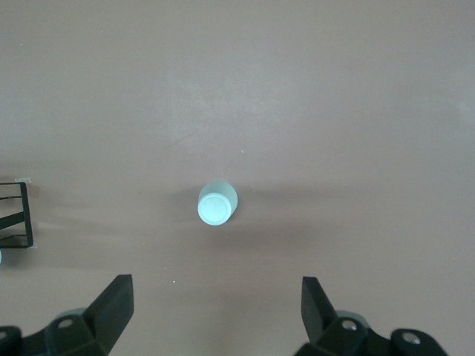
Input: The sage green cup within 0.7 m of the fingers' ends?
Output: yes
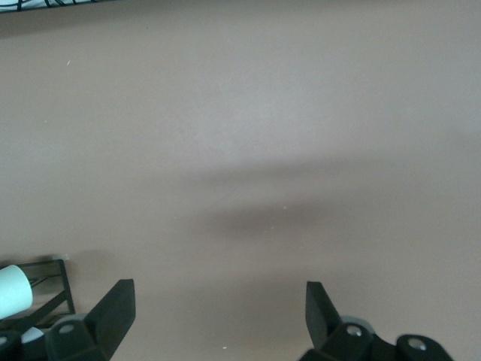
Input: The green cup within 0.24 m of the fingers' ends?
Output: no
